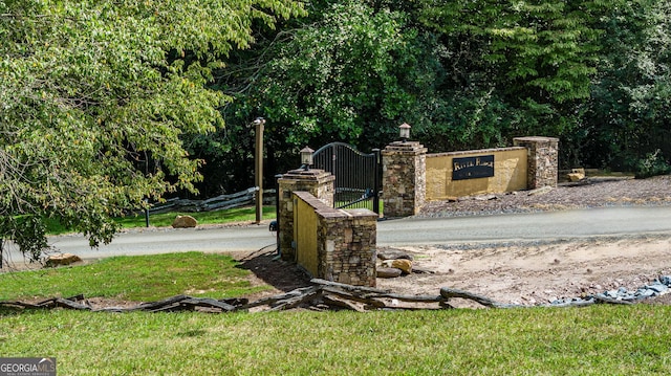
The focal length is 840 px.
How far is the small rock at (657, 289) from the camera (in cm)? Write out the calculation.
Opposite edges: (647, 287), (670, 287)
Actual size ~ 34.5 cm
Size in the image = 670 - 647 = 23 px
Depth = focal length * actual size / size in the image = 840 * 34.5 / 23 = 1260.0 cm
